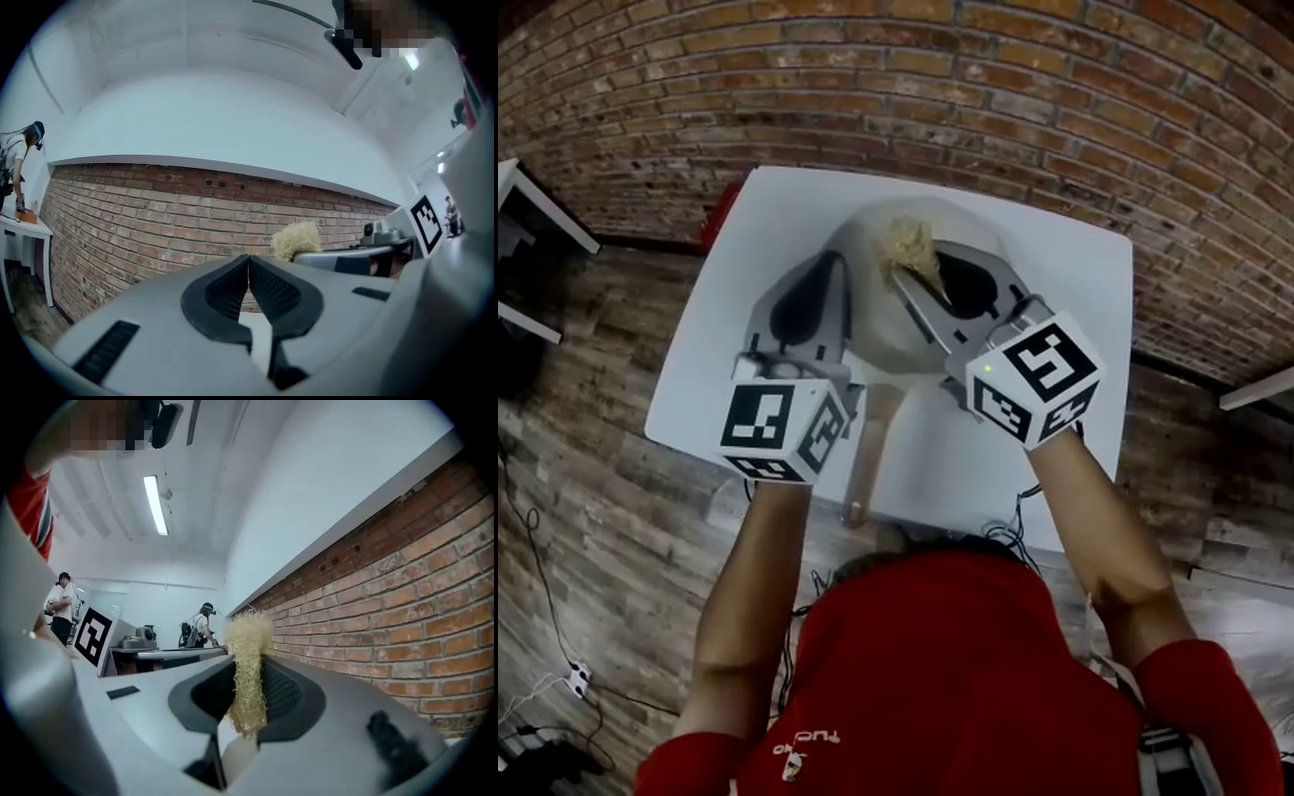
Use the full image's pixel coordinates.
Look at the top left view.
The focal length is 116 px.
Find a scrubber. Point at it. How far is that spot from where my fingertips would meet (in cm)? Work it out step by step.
Where the fingertips would meet: at (255, 251), depth ≈ 11.0 cm
Scrubber: at (296, 239), depth ≈ 11.1 cm
Forward = object depth - fingertip depth = 11.1 - 11.0 = 0.1 cm
Right of the fingertips ≈ 4.2 cm
Down from the fingertips ≈ -1.0 cm
Distance = √(forward² + right² + down²) = √(0.1² + 4.2² + (-1.0)²) = 4.3 cm
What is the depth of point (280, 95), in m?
0.980
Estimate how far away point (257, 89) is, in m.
0.924
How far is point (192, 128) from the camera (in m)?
0.587
